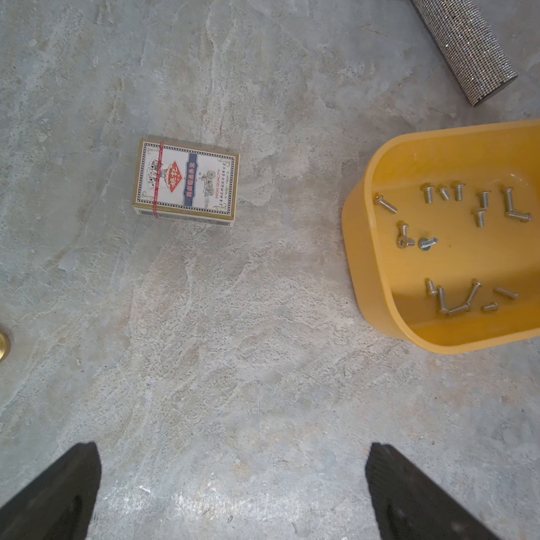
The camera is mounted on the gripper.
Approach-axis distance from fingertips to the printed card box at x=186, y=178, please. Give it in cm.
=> 20.6
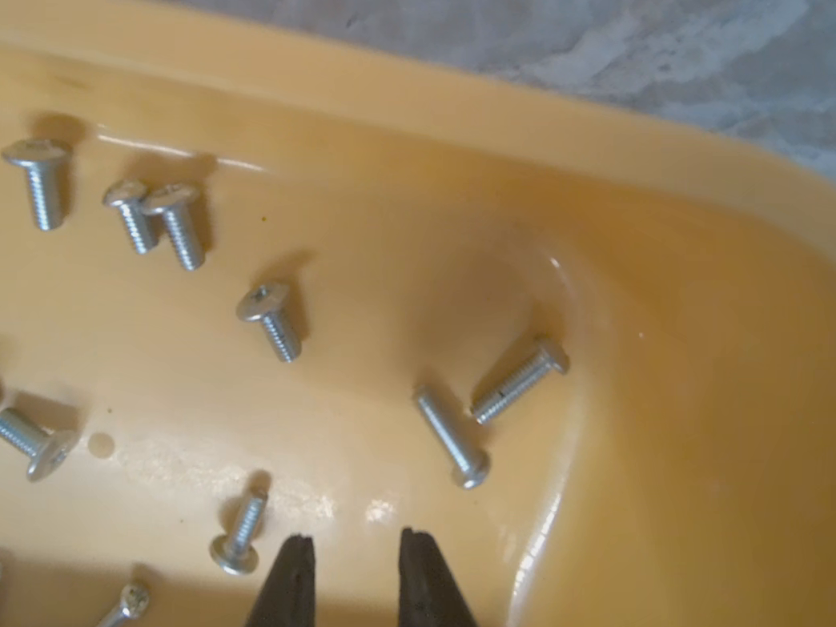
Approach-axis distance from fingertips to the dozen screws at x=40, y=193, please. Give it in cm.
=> 3.8
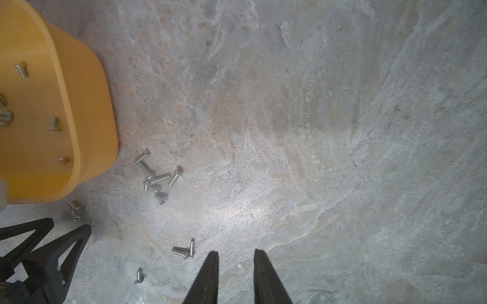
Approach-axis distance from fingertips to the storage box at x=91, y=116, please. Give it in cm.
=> 10.4
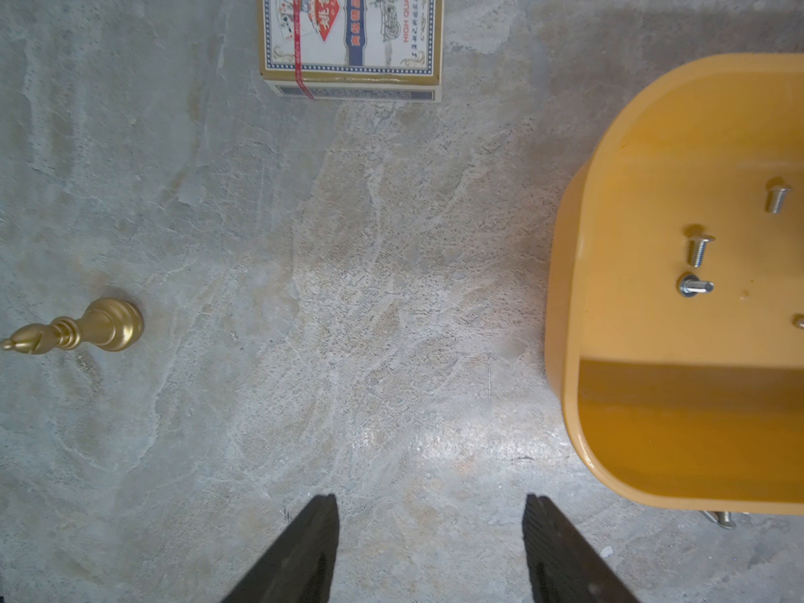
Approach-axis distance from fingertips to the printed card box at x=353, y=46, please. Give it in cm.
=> 13.3
